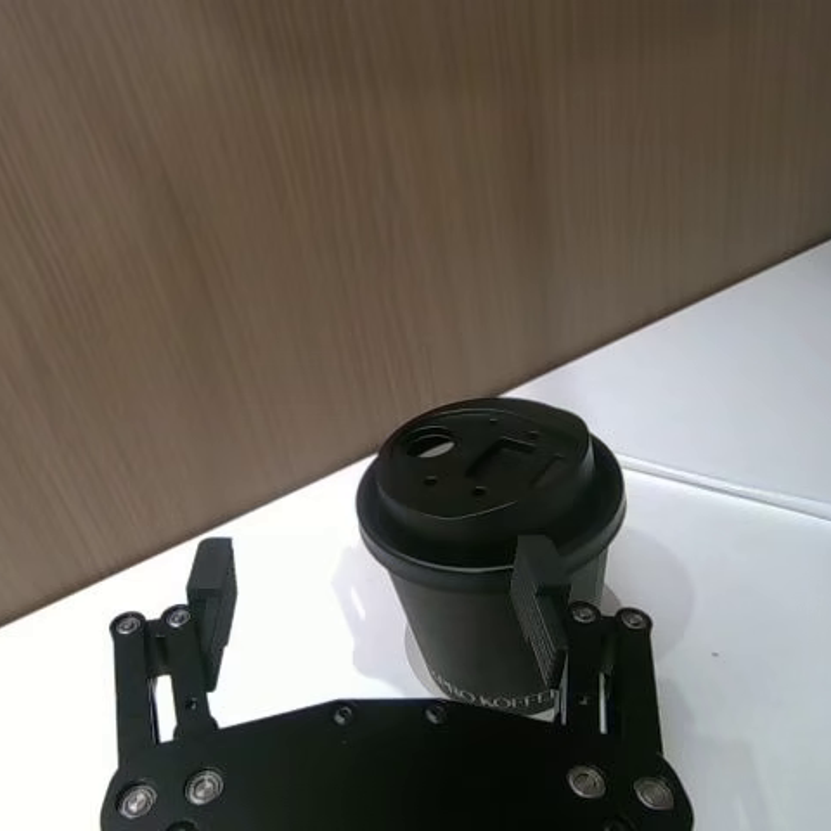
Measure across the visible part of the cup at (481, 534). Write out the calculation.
True size ≈ 10.5 cm
Endpoints: (438, 684), (520, 400)
Apparent size = sqrt((520 - 438)^2 + (684 - 400)^2) = 296 px
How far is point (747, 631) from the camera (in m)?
0.259
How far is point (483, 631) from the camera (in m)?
0.205
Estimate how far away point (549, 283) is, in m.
0.455
